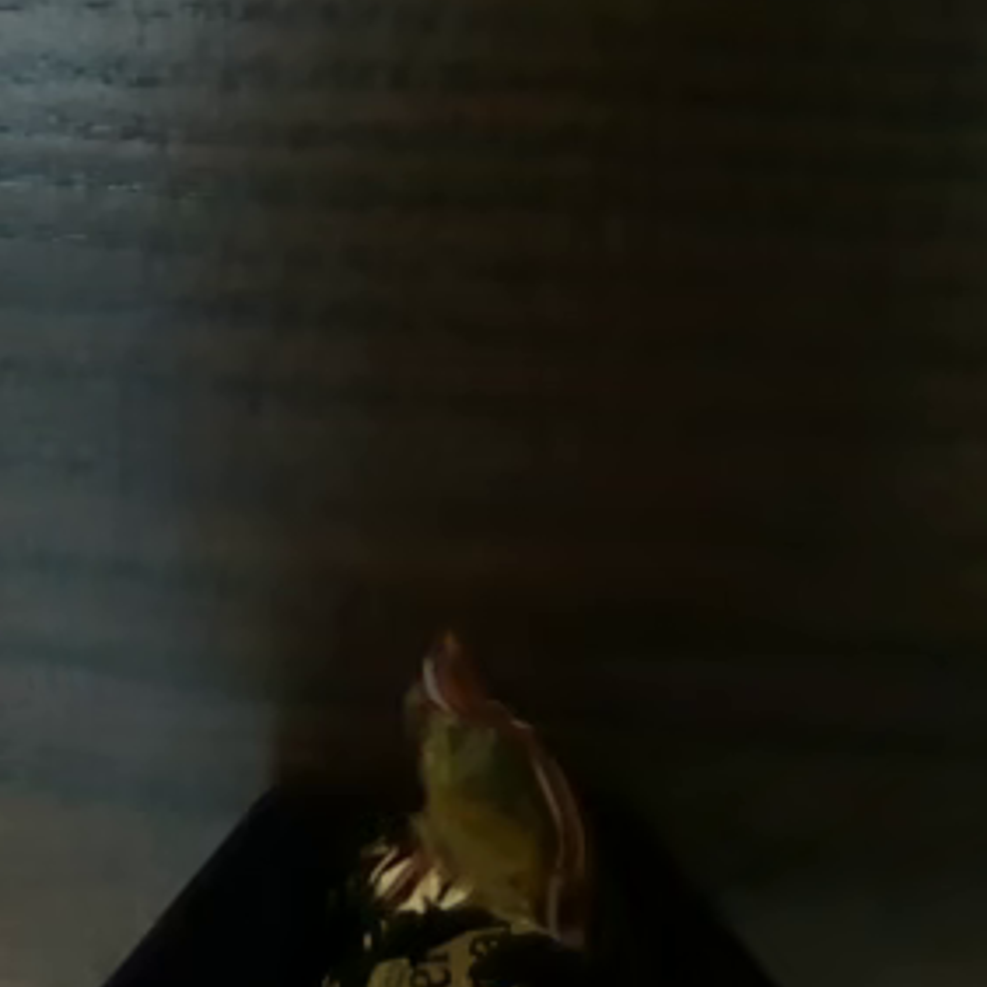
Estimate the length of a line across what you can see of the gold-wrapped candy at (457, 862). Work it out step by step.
True span ≈ 1.5 cm
Endpoints: (373, 843), (581, 891)
Apparent span = √((581 − 373)² + (891 − 843)²) = 213 px
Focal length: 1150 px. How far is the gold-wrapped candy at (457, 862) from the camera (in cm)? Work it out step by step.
Depth = focal length × true span ÷ apparent span = 1150 × 1.5 ÷ 213 = 8.1 cm
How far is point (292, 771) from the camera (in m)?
0.093
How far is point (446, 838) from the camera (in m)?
0.081
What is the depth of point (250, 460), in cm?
8.3
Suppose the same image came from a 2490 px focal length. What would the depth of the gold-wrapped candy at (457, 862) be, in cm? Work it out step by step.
Depth = focal length × true span ÷ apparent span = 2490 × 1.5 ÷ 213 = 17.5 cm
